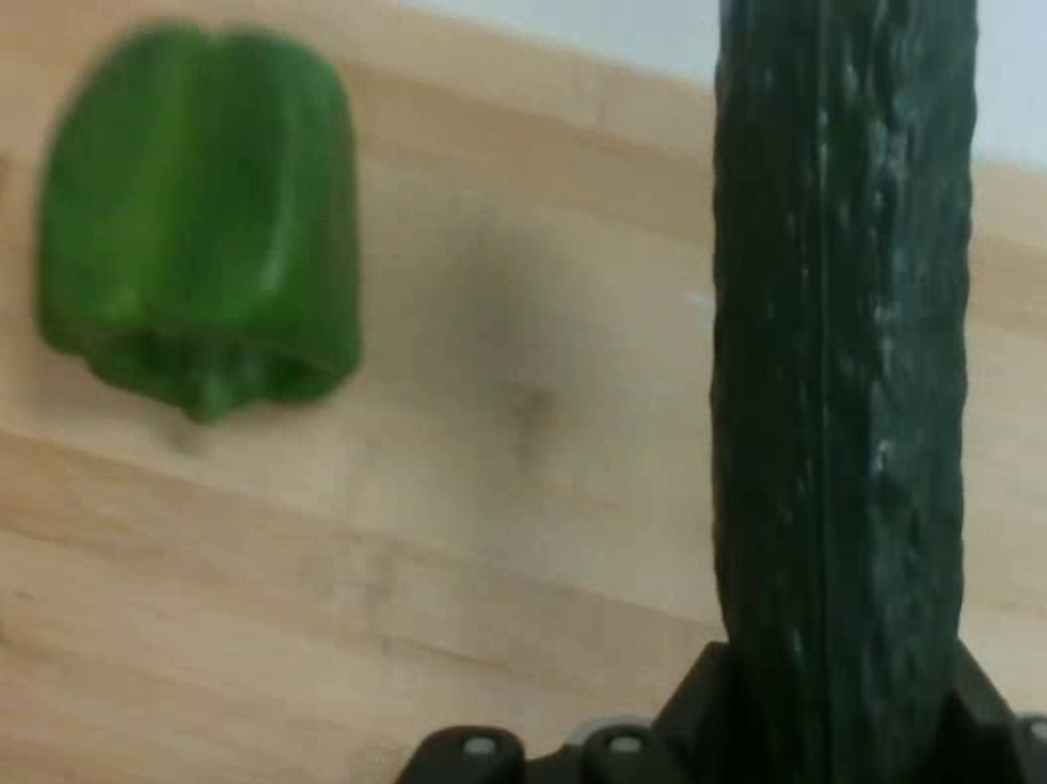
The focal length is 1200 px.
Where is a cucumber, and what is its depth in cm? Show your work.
Position in the image: (845, 98)
Endpoints: (714, 435), (960, 442)
Size in pixels = sqrt((960 - 714)^2 + (442 - 435)^2) = 246 px
Physical size ≈ 3.1 cm
Distance from the camera = focal length * physical size / size in pixels = 1200 * 3.1 / 246 = 15.1 cm
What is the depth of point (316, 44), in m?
0.328
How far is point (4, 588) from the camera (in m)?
0.301
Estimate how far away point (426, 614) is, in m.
0.302
